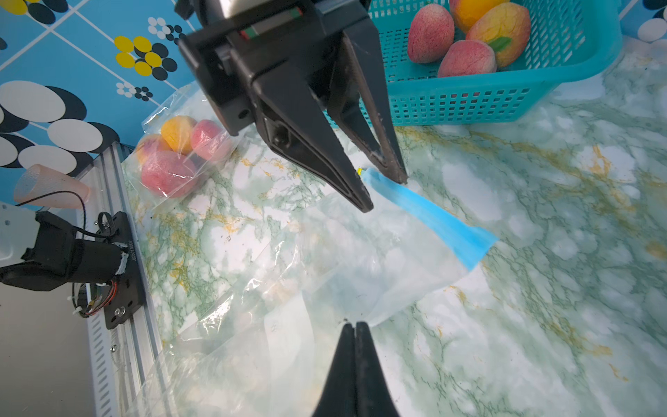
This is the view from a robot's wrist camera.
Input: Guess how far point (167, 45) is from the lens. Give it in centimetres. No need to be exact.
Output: Approx. 50 cm
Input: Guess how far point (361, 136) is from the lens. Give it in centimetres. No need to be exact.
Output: Approx. 16 cm
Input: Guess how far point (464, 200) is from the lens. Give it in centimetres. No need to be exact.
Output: Approx. 28 cm
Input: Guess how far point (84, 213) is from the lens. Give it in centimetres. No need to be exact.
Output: Approx. 46 cm
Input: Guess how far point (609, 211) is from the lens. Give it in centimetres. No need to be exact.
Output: Approx. 24 cm
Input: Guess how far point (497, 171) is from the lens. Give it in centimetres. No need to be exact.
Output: Approx. 28 cm
